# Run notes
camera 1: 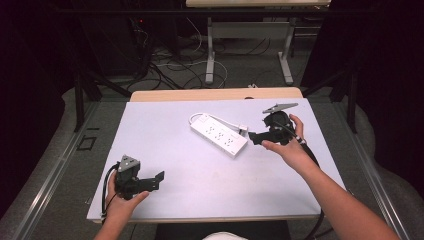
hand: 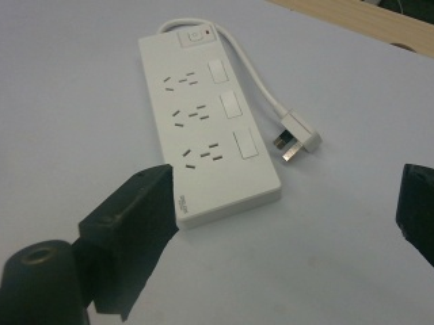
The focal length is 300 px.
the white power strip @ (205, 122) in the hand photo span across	3.3 in
